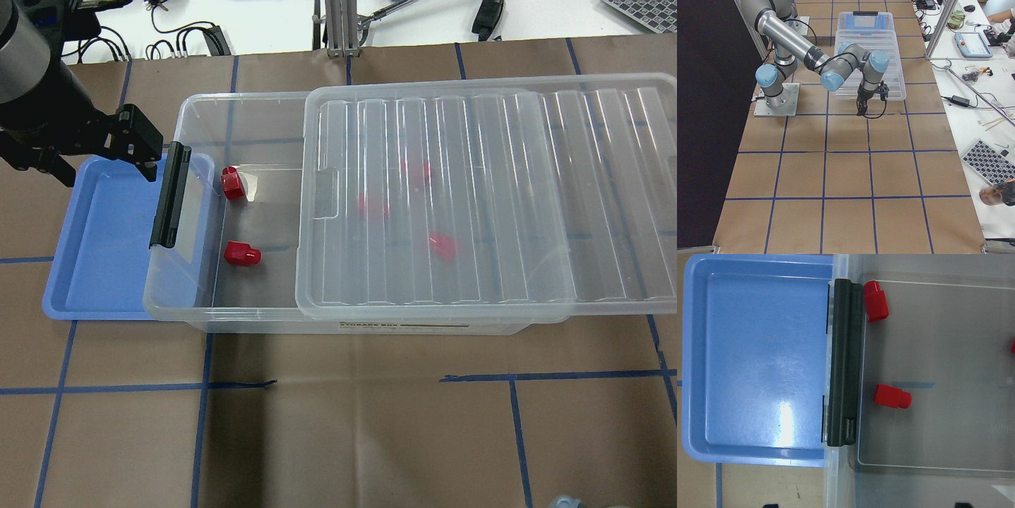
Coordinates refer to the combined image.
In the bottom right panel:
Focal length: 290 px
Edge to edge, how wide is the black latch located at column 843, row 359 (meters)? around 0.033 meters
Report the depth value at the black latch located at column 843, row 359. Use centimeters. around 31.1 centimeters
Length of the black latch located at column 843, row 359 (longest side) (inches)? around 7.0 inches
